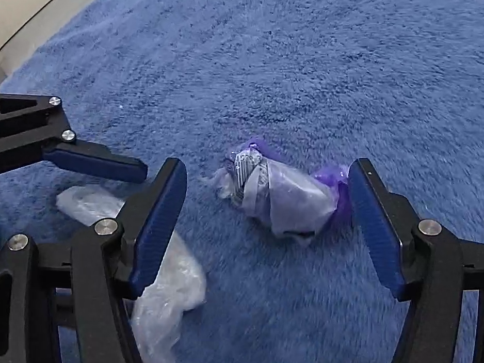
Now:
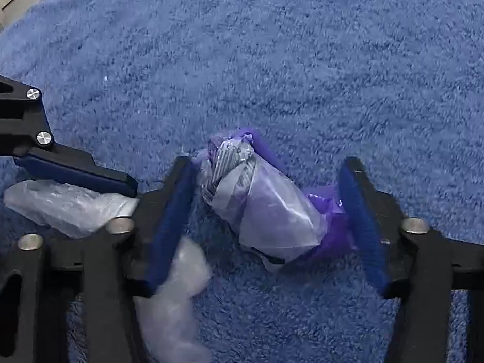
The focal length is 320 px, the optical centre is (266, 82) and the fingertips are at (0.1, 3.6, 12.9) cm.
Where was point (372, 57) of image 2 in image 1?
[348, 67]
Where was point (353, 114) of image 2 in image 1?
[335, 116]
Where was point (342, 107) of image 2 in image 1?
[325, 111]
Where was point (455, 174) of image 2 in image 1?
[426, 156]
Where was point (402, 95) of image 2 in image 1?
[376, 96]
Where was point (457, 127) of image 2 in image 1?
[426, 117]
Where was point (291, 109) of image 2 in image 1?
[283, 117]
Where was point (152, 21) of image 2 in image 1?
[157, 53]
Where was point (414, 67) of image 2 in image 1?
[385, 71]
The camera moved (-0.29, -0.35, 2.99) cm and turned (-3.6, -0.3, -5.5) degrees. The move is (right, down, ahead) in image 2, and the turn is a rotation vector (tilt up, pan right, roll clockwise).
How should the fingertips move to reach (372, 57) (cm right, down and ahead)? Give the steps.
Match in image 1: (348, 67)
Lens distortion: too large to triangulate
Estimated depth ≈ 15.9 cm
Right of the camera ≈ 5.5 cm
Down from the camera ≈ -1.3 cm
From the fingertips = (right, down, depth) − fingertips = (5.5, -1.3, 15.9) − (0.1, 3.6, 12.9) = (5.4, -4.9, 3.0) cm
Between the fingers? no
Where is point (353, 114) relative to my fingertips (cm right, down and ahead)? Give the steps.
Match in image 1: (335, 116)
Lens distortion: too large to triangulate
Estimated depth ≈ 14.0 cm
Right of the camera = (x − centre x) × depth ÷ focal length = (353 − 266) × 14.0 ÷ 320 = 3.8 cm
Down from the camera = (y − centre y) × depth ÷ focal length = (114 − 82) × 14.0 ÷ 320 = 1.4 cm
From the fingertips = (right, down, depth) − fingertips = (3.8, 1.4, 14.0) − (0.1, 3.6, 12.9) = (3.7, -2.2, 1.1) cm
Between the fingers? no
